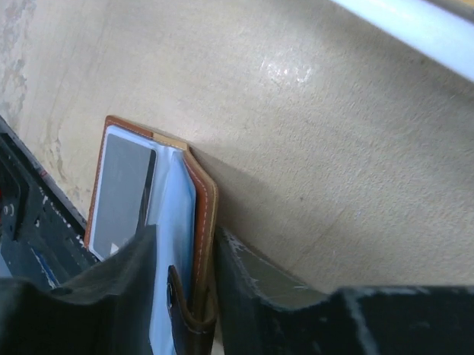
### What is the Euclidean distance from the gripper fingertips to the card holder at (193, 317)? A rough figure will do.
37 millimeters.

